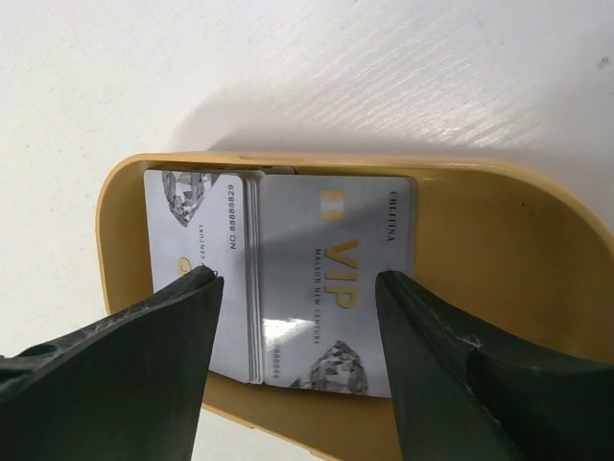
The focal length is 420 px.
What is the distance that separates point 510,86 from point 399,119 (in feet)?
0.120

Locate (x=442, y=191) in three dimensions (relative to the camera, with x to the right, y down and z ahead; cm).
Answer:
(4.7, -1.3, 14.3)

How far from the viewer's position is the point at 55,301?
29.0cm

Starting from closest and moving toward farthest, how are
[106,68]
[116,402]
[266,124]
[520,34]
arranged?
[116,402], [520,34], [266,124], [106,68]

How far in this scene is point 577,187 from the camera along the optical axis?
0.413ft

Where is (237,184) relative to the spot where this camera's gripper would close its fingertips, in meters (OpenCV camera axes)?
(-0.022, -0.034, 0.000)

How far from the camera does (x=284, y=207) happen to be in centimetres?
14.6

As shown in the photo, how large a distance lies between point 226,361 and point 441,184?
0.109m

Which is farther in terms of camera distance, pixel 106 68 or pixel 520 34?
pixel 106 68

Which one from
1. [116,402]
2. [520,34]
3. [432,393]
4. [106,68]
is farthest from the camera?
[106,68]

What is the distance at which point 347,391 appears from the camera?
154mm

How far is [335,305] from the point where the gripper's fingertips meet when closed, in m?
0.017

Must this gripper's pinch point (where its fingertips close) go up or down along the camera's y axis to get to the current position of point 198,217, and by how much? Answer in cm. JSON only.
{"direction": "up", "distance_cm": 2.3}

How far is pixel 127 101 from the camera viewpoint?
0.707 ft

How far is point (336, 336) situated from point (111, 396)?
0.094m

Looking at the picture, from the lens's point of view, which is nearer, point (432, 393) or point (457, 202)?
point (432, 393)

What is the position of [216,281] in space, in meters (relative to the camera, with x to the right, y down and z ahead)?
(-0.032, 0.018, 0.145)

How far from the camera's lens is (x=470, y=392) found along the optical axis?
0.070 meters

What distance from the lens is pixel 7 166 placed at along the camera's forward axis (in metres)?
0.287

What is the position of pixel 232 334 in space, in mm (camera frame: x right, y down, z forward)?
(-30, 42, 168)

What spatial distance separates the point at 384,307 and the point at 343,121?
72 millimetres

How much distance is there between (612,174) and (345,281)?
87mm

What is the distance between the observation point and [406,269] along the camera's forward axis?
14.0 centimetres

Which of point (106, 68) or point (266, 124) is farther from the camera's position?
point (106, 68)

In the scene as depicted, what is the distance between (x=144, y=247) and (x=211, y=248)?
0.046 m

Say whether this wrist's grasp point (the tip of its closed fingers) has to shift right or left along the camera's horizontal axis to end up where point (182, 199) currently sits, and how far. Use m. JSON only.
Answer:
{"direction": "left", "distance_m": 0.046}

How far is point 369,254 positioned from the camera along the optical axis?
14.1 centimetres
